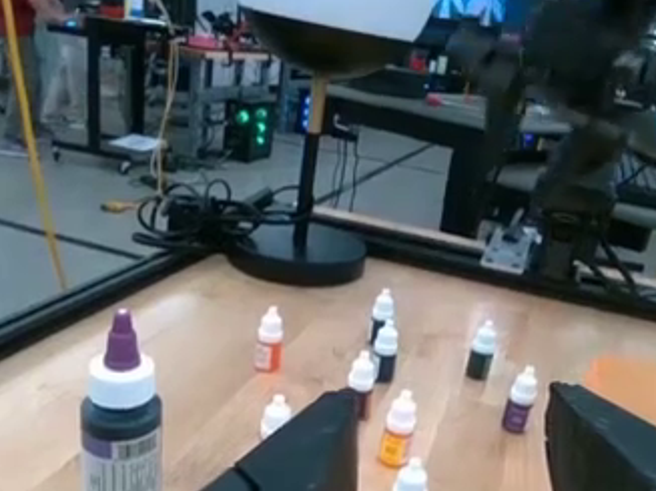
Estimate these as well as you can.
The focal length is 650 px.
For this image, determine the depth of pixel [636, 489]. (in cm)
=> 6.9 cm.
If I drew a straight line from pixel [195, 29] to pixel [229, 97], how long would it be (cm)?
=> Estimated: 49.1 cm.
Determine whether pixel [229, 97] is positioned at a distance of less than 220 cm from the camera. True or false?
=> False.
